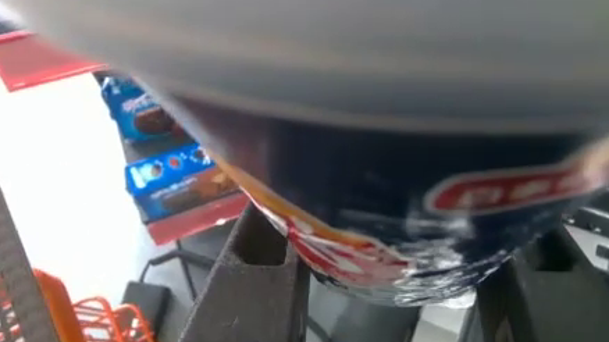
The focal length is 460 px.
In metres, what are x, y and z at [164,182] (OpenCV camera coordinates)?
(-0.184, 0.015, 0.627)

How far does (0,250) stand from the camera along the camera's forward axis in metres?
0.32

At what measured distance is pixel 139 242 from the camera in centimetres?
113.1

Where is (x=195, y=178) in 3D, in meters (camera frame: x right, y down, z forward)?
(-0.149, 0.010, 0.648)

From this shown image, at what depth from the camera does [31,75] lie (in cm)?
34.8

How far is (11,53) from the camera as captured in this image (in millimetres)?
337

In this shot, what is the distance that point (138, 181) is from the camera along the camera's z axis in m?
0.62

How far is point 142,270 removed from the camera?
1.10 metres

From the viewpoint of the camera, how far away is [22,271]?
30.9 cm

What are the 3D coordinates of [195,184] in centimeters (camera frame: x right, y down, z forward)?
(-15.2, 1.8, 66.2)

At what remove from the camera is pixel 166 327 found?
1.06 m

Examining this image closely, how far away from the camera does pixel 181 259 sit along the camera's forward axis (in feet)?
3.65
